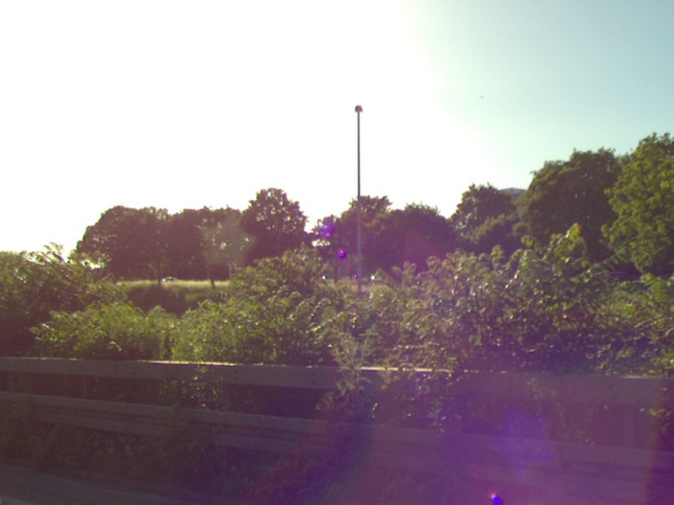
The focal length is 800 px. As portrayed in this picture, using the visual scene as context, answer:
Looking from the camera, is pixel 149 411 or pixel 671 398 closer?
pixel 671 398

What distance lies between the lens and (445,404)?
21.4 feet

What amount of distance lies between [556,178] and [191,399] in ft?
235

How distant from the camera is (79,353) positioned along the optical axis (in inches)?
377

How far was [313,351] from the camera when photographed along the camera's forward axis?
23.7 feet

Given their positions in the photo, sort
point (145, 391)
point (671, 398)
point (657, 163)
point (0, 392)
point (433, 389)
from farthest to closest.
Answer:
point (657, 163), point (0, 392), point (145, 391), point (433, 389), point (671, 398)

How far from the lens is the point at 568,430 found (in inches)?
216

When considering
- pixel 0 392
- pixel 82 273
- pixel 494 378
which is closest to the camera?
pixel 494 378

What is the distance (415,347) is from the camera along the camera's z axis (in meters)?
7.47

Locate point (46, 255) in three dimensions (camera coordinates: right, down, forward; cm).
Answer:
(-468, 7, 1326)

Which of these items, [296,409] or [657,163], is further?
[657,163]

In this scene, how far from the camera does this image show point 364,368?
632 centimetres

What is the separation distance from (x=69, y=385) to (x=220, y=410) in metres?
3.71

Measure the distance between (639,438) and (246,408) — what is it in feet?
11.8

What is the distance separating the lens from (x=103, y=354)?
8.81 metres

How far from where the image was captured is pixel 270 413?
6.95 meters

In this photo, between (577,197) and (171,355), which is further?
(577,197)

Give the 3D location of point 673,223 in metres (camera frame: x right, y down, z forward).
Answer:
(21.79, -1.81, 50.97)

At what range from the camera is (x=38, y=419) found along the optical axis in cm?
943

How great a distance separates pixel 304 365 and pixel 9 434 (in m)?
5.03

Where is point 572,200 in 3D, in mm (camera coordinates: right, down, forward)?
(21901, -4659, 73861)

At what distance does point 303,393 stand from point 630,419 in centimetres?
326

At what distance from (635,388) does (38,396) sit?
7091mm
